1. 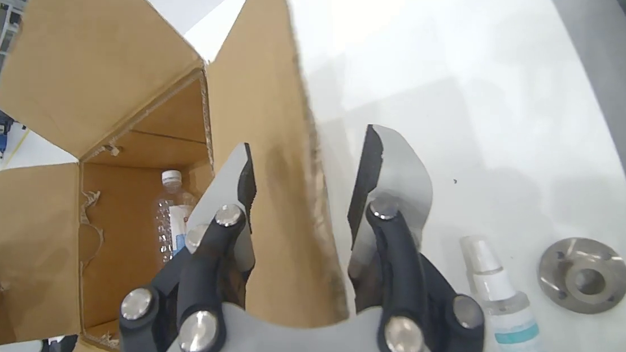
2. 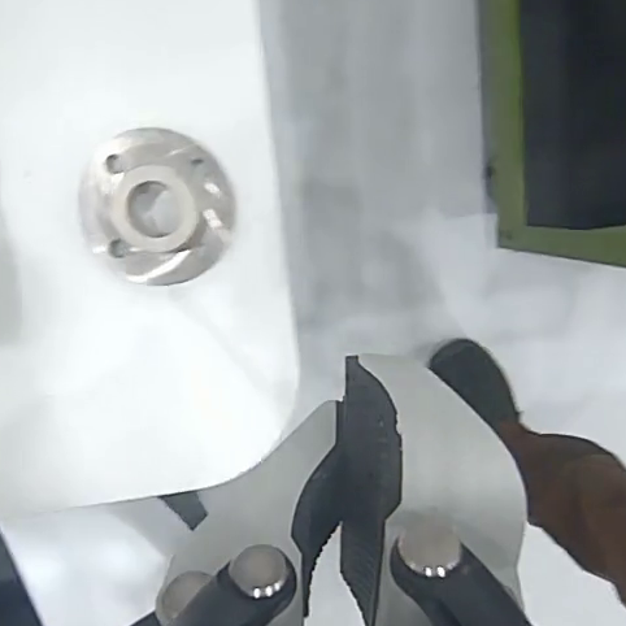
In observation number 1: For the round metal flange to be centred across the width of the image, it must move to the left.
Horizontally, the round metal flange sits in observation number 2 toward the left.
